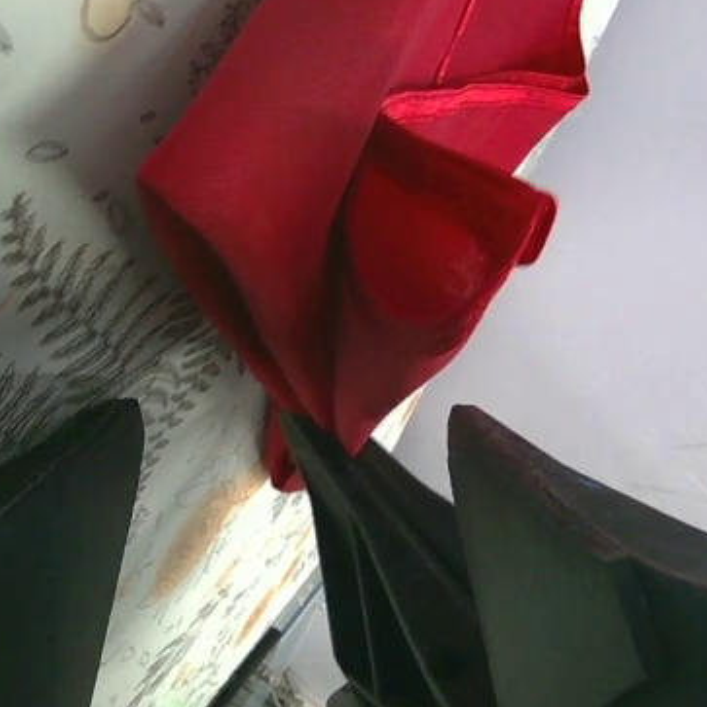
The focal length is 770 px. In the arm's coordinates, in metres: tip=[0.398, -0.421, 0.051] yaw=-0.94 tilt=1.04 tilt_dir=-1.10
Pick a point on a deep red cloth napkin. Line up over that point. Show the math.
Deep red cloth napkin: at (335, 203)
Going straight down, the gripper lands at: (167, 351)
Offset right in the image ≈ 0.022 m
Offset up in the image ≈ 0.038 m
Image right, in the arm's axes = (cos(yaw), sin(yaw)) = (cos(-0.94), sin(-0.94)) = (0.590, -0.808)
Image up, in the arm's axes = (-sin(yaw), cos(yaw)) = (0.808, 0.590)
Move = offset right × image right + offset up × image up = 0.022 × (0.590, -0.808) + 0.038 × (0.808, 0.590) = (0.044, 0.005) m
New position = tip + move = (0.398, -0.421) + (0.044, 0.005) = (0.442, -0.416) m
Distance to move = √(0.044² + 0.005²) = 0.044 m
Lined up before the move (within 0.02 m)? 0.044 ≥ 0.02, so no
